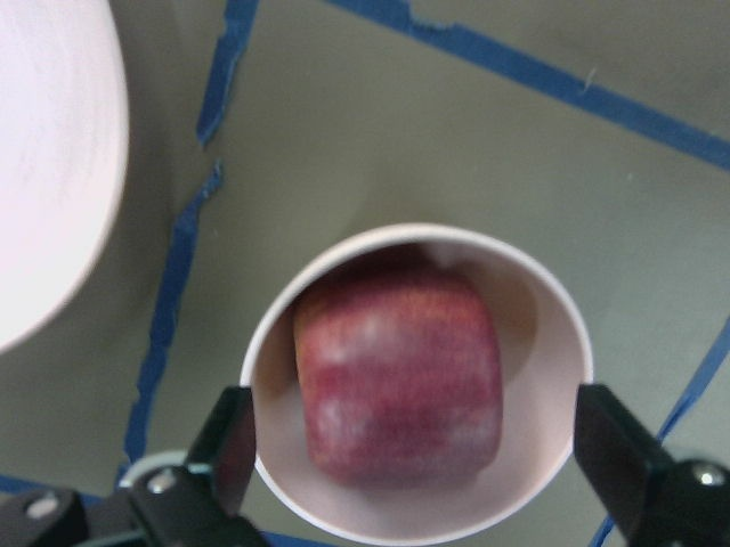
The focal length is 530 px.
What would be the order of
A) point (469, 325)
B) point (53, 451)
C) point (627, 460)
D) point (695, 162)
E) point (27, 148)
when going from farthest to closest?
point (53, 451) > point (695, 162) > point (27, 148) > point (469, 325) > point (627, 460)

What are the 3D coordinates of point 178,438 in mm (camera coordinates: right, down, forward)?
(-87, 74, 238)

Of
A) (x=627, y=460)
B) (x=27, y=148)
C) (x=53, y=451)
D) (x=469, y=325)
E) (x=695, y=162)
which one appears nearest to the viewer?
(x=627, y=460)

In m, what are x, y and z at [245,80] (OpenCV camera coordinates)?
(-0.045, -0.067, 0.188)

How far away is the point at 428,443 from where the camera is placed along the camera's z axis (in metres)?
0.166

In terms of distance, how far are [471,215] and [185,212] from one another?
0.110 metres

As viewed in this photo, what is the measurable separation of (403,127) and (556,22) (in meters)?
0.064

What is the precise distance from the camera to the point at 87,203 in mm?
180

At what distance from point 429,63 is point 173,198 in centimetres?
10.6

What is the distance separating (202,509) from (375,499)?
0.126 meters

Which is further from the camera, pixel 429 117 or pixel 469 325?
pixel 429 117

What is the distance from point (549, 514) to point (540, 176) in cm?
17.4

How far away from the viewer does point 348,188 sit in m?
0.204

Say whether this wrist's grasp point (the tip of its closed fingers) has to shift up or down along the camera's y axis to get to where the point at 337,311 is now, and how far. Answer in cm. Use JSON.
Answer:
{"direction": "up", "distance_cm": 2.6}

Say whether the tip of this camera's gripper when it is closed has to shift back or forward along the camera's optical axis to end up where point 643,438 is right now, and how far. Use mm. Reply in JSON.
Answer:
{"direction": "back", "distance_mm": 45}

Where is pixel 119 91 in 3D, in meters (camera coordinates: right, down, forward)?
(-0.076, -0.054, 0.160)

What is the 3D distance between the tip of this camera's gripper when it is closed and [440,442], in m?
0.019

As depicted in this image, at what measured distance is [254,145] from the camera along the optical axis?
7.70 inches

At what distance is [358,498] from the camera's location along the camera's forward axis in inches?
7.90

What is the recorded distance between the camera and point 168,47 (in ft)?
0.596

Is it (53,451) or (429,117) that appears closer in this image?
(429,117)

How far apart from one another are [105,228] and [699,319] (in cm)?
24.2

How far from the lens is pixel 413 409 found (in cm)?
16.2

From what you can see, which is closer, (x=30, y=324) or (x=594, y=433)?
(x=594, y=433)

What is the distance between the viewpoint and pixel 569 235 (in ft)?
0.712

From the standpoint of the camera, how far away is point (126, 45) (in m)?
0.180

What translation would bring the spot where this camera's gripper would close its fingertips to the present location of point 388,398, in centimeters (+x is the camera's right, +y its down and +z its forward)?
(-0.7, 0.0, 0.2)
